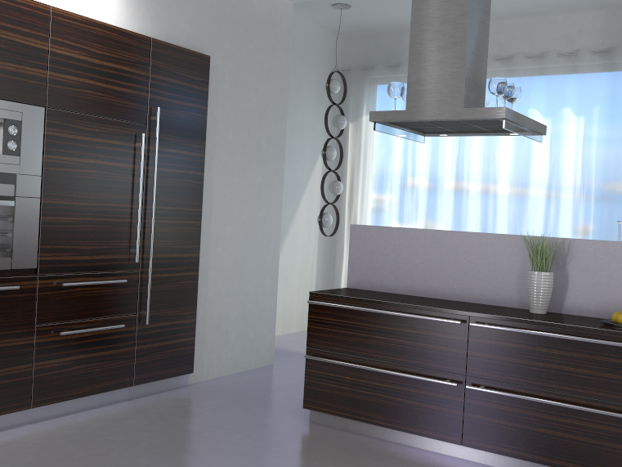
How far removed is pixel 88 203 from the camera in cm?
461

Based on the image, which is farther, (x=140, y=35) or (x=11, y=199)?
(x=140, y=35)

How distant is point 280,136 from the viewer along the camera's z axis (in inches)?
250

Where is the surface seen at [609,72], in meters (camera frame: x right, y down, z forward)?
(2.87, -1.55, 6.91)

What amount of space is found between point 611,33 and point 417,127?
2937 mm

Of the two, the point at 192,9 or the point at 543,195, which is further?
the point at 543,195

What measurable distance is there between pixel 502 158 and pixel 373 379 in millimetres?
3845

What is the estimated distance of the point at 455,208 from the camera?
7.75m

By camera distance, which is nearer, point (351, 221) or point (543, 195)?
point (543, 195)

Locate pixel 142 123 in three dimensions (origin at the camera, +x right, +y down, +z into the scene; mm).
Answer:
(-1146, -746, 4947)

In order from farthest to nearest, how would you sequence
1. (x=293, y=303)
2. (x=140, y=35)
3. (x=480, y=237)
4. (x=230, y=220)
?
1. (x=293, y=303)
2. (x=230, y=220)
3. (x=140, y=35)
4. (x=480, y=237)

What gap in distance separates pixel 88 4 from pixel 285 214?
12.3 ft

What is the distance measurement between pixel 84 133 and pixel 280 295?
12.5 feet

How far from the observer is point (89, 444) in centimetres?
409

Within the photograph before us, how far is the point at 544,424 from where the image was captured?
3857mm

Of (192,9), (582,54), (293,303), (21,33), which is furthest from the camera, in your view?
(293,303)

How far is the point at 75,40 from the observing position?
14.6 ft

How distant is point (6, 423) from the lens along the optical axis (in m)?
4.29

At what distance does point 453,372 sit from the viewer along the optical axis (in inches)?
163

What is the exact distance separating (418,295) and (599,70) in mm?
3641

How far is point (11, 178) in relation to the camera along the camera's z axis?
4157mm

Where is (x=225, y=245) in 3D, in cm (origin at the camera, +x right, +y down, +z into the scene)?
(-68, 10, 583)

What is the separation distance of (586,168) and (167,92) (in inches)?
164
